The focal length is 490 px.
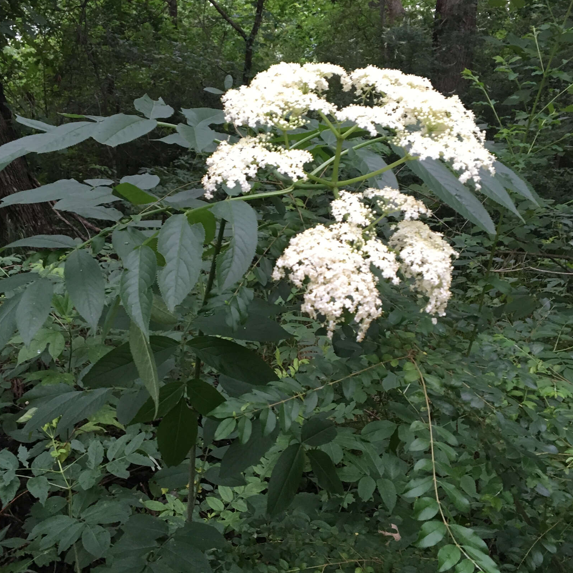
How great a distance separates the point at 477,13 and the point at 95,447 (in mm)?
6099

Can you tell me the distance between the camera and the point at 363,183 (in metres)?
1.16

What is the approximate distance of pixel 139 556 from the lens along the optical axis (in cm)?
104

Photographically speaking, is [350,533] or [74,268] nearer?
[74,268]

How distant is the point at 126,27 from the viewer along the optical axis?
20.5ft

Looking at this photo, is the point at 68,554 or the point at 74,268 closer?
the point at 74,268

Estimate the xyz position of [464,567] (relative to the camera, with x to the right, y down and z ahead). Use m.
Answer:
(0.23, 0.37, 0.66)

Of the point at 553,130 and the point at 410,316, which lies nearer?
the point at 410,316

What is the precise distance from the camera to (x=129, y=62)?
5867 mm

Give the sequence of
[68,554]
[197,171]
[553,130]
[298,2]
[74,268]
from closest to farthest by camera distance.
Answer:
[74,268]
[68,554]
[553,130]
[197,171]
[298,2]

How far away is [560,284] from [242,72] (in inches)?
185

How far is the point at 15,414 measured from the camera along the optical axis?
2023 mm

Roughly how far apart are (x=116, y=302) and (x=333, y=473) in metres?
0.53

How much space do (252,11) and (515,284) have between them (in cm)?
747

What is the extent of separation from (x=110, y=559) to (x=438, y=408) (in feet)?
2.90

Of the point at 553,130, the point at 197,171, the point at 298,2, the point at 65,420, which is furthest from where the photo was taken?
the point at 298,2

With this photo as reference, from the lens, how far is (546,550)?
108cm

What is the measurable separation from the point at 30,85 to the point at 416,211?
21.1 ft

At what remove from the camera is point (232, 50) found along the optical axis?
22.4ft

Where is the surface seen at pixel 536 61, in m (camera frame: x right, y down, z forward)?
(1.61, -1.45, 3.22)

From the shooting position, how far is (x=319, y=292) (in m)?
0.76

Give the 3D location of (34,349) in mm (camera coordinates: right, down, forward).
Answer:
(-831, 208, 1586)

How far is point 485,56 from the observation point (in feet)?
17.4
